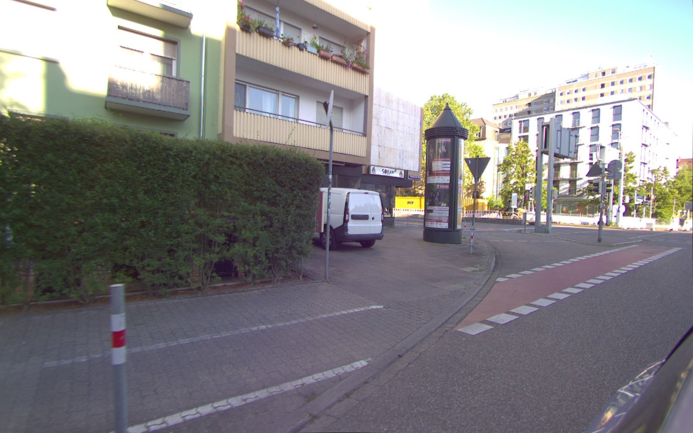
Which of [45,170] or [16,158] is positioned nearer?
[16,158]

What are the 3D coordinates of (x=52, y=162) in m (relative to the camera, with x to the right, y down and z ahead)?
(-3.64, -0.60, 4.50)

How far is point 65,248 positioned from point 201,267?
1.81 m

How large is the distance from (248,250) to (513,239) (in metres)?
15.0

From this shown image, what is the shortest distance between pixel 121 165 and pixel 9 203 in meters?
1.27

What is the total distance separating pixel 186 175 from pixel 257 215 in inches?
52.5

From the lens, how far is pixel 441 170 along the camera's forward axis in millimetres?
13953

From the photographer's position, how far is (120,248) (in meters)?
5.10

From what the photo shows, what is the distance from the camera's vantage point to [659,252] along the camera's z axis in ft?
42.6

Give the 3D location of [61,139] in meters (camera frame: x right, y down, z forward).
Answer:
(-3.53, -0.88, 4.50)

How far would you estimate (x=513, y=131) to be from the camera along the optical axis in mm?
67514

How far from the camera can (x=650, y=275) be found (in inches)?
323

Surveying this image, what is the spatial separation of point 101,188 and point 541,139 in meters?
25.1

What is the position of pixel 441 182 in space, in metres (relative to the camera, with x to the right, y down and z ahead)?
(3.88, -1.12, 13.97)

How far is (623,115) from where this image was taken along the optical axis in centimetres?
5811

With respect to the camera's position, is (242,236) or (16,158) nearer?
(16,158)

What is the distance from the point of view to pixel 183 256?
5599mm

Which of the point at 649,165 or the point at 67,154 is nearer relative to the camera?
the point at 67,154

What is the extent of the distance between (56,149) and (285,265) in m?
3.83

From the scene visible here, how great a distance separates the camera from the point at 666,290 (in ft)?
22.0

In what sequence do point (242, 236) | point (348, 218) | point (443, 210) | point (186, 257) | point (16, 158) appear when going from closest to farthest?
point (16, 158), point (186, 257), point (242, 236), point (348, 218), point (443, 210)

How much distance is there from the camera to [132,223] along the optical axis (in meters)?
5.13

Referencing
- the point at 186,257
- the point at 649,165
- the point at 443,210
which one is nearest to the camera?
the point at 186,257
